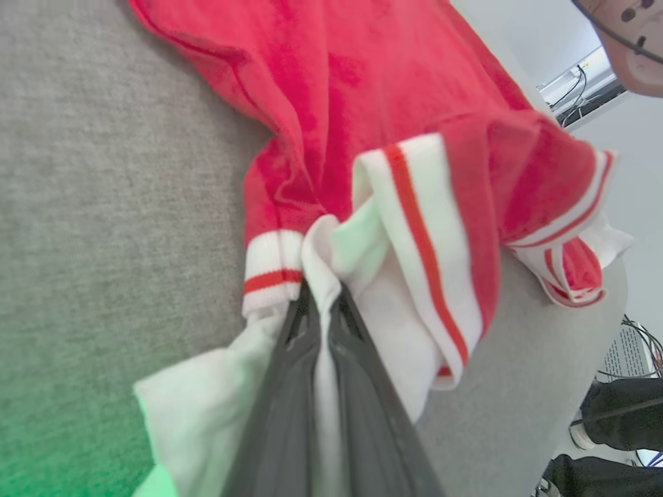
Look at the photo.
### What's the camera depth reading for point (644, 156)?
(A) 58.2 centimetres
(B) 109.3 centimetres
B

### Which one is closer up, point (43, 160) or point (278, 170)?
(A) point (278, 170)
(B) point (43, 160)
B

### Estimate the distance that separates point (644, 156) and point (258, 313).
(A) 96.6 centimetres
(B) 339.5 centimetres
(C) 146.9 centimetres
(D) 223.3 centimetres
C

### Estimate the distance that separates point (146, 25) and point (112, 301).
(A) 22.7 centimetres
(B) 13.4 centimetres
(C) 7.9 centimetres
C

